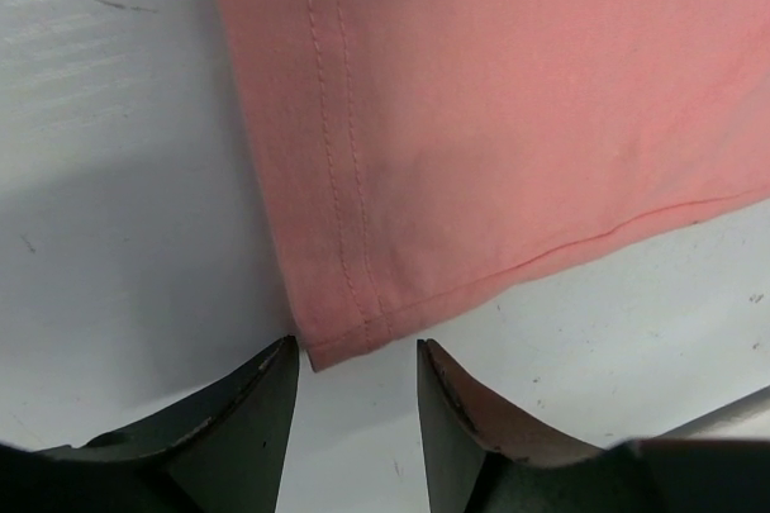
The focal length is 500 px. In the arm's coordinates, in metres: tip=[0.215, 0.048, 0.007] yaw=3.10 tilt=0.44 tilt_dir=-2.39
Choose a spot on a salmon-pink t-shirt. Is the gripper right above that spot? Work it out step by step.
Salmon-pink t-shirt: pixel (513, 134)
Spot straight below the gripper: (350, 341)
Error right in the image ≈ 0.048 m
Error up in the image ≈ 0.058 m
Image right, in the arm's axes = (cos(yaw), sin(yaw)) = (cos(3.10), sin(3.10)) = (-0.999, 0.042)
Image up, in the arm's axes = (-sin(yaw), cos(yaw)) = (-0.042, -0.999)
Move = error right * image right + error up * image up = 0.048 * (-0.999, 0.042) + 0.058 * (-0.042, -0.999) = (-0.050, -0.056) m
Target = tip + move = (0.215, 0.048) + (-0.050, -0.056) = (0.165, -0.008) m
Length of the move = sqrt((-0.050)^2 + (-0.056)^2) = 0.075 m
Lined up (within 0.02 m)? 0.075 >= 0.02, so no
